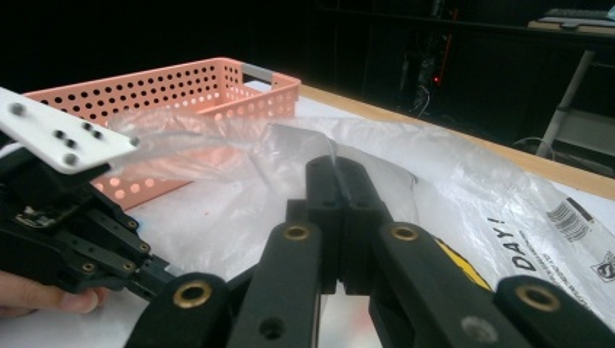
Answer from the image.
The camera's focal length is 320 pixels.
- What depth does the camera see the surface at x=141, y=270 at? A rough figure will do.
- Approximately 21 centimeters.
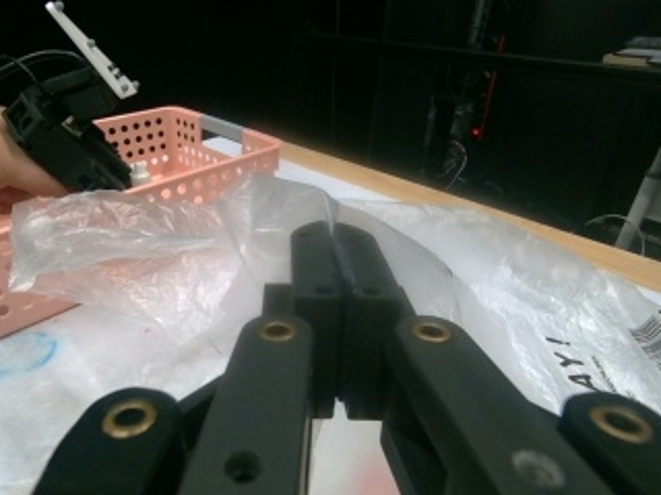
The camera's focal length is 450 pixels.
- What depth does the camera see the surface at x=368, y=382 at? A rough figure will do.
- Approximately 8 centimeters.
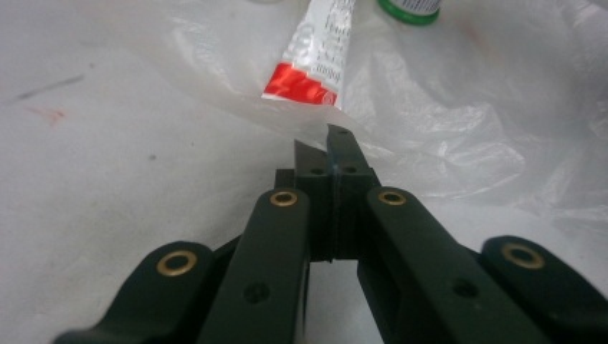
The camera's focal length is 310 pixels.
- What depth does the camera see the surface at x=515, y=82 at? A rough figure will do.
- Approximately 17 centimeters.
